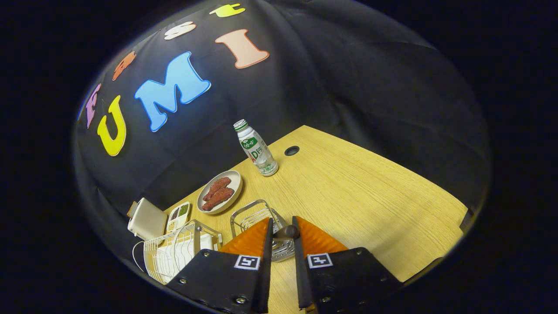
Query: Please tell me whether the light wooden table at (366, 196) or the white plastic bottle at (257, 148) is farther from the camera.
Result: The white plastic bottle, by depth.
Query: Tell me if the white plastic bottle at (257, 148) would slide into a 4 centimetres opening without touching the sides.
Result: no
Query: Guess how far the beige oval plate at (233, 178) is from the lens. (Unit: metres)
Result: Its depth is about 0.481 metres.
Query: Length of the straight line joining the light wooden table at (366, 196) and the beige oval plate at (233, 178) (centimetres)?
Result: They're about 41.6 centimetres apart.
